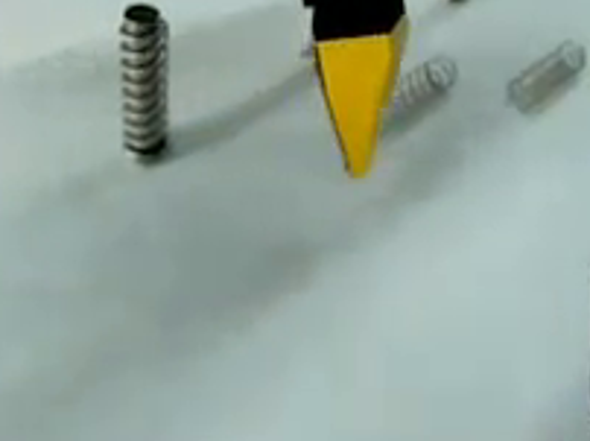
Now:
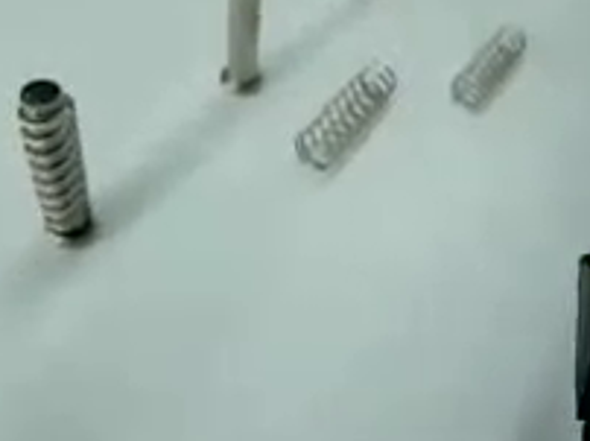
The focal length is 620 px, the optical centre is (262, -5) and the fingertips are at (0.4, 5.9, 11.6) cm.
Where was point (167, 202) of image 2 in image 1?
[236, 142]
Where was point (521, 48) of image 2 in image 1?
[580, 63]
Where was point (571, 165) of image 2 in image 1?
out of view
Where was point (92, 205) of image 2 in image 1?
[169, 131]
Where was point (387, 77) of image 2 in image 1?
[449, 70]
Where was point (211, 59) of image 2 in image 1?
[296, 38]
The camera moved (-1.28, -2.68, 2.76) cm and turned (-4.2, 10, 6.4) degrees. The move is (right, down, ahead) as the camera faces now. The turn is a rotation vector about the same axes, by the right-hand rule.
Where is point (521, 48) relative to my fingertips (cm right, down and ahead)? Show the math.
In image 1: (580, 63)
Lens distortion: too large to triangulate
Depth by eye ≈ 26.5 cm
Right of the camera ≈ 11.8 cm
Down from the camera ≈ 2.4 cm
From the fingertips = (right, down, depth) − fingertips = (11.8, 2.4, 26.5) − (0.4, 5.9, 11.6) = (11.4, -3.5, 14.9) cm
If I closed now, would that point be between the fingertips? no
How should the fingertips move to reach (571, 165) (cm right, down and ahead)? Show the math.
In image 1: out of view, so can't triangulate
Depth by eye ≈ 21.3 cm
Right of the camera ≈ 12.0 cm
Down from the camera ≈ 6.6 cm
From the fingertips = (right, down, depth) − fingertips = (12.0, 6.6, 21.3) − (0.4, 5.9, 11.6) = (11.6, 0.7, 9.7) cm
If I closed now, would that point be between the fingertips? no
